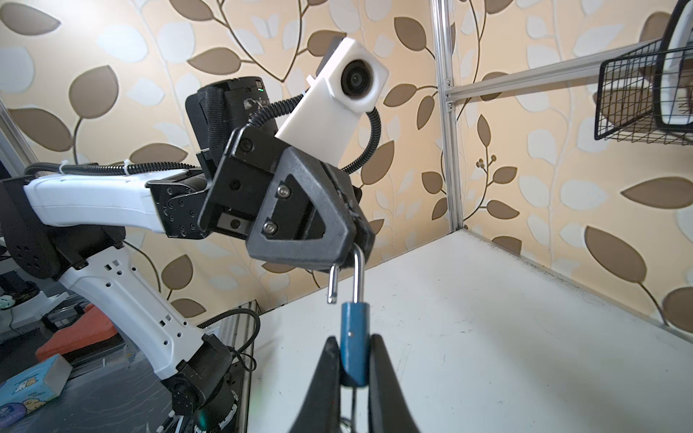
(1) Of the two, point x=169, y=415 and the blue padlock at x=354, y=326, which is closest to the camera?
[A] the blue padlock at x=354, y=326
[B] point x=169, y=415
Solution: A
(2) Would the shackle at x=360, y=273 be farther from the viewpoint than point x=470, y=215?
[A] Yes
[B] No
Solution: B
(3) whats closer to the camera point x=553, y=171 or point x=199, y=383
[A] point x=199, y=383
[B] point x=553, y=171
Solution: A
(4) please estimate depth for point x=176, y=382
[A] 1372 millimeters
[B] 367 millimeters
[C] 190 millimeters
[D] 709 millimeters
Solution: B
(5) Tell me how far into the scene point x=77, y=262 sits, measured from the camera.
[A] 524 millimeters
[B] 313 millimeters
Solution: B
